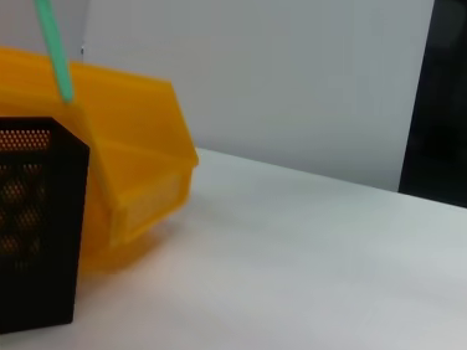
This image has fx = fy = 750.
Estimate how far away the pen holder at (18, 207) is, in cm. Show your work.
Real size ≈ 12.9 cm
Opposite edges: (11, 118), (11, 332)
Size in the image = 332 - 118 = 214 px
Depth = focal length × real size / size in the image = 750 × 12.9 / 214 = 45.2 cm
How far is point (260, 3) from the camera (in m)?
0.870
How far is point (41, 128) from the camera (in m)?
0.486
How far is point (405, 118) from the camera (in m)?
0.865
